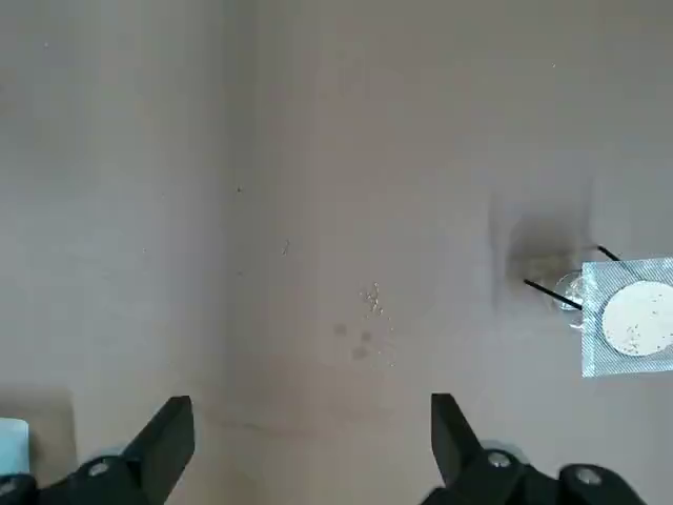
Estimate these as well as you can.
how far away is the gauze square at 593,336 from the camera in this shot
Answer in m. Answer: ~0.423 m
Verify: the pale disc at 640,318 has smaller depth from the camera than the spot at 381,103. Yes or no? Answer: Yes
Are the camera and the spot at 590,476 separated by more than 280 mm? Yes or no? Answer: No
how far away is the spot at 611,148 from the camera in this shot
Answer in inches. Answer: ~19.8 in
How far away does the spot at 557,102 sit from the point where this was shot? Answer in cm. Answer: ~49.5 cm
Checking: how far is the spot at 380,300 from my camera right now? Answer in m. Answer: ~0.553 m
